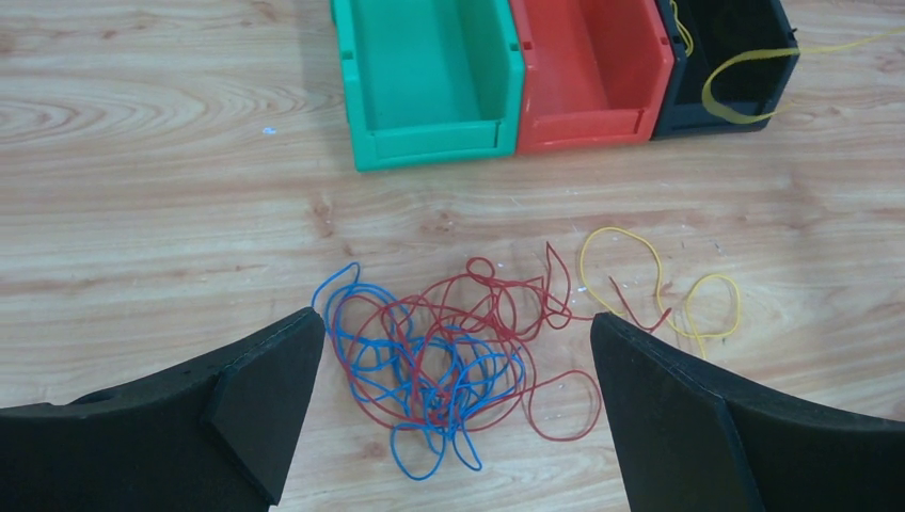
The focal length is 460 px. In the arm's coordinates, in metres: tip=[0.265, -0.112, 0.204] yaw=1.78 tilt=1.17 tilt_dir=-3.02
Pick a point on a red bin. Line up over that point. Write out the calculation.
Red bin: at (594, 43)
Going straight down, the gripper lands at: (409, 359)
Offset right in the picture ≈ 0.153 m
Offset up in the picture ≈ 0.284 m
Picture right, in the arm's axes = (cos(yaw), sin(yaw)) = (cos(1.78), sin(1.78)) = (-0.208, 0.978)
Picture up, in the arm's axes = (-sin(yaw), cos(yaw)) = (-0.978, -0.208)
Move = offset right × picture right + offset up × picture up = 0.153 × (-0.208, 0.978) + 0.284 × (-0.978, -0.208) = (-0.310, 0.091) m
Goal = tip + move = (0.265, -0.112) + (-0.310, 0.091) = (-0.045, -0.021) m
Length of the move = √((-0.310)² + 0.091²) = 0.323 m
Lined up to begin with (within 0.02 m)? 0.323 ≥ 0.02, so no
